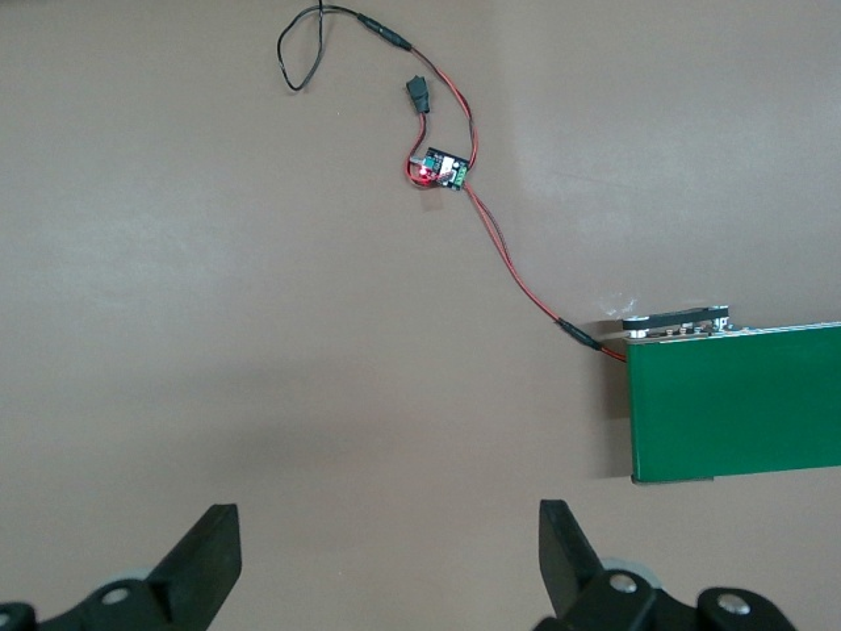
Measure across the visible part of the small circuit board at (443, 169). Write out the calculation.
Actual size ~ 5.0 cm
Opposite edges: (422, 161), (464, 177)
Apparent size = sqrt((464 - 422)**2 + (177 - 161)**2) = 45 px
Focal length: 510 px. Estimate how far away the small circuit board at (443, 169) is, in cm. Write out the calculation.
Distance from the camera = focal length * actual size / apparent size = 510 * 5.0 / 45 = 56.7 cm
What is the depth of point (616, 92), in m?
0.560
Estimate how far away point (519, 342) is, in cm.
59.3
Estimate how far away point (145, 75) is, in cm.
57.1
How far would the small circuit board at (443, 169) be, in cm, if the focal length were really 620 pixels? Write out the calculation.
Distance from the camera = focal length * actual size / apparent size = 620 * 5.0 / 45 = 68.9 cm
